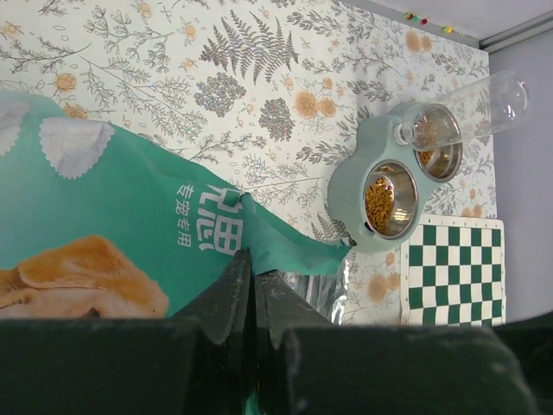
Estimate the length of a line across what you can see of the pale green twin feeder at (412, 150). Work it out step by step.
Physical size ≈ 25.3 cm
Endpoints: (344, 221), (482, 79)
Size in the image = √((482 − 344)² + (221 − 79)²) = 198 px
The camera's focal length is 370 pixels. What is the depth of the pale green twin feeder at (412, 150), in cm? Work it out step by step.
Depth = focal length × physical size / size in the image = 370 × 25.3 / 198 = 47.3 cm
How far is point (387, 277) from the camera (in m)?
0.623
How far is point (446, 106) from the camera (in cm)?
52.0
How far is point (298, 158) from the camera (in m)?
0.542
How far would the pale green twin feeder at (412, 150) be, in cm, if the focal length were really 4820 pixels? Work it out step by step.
Depth = focal length × physical size / size in the image = 4820 × 25.3 / 198 = 615.9 cm
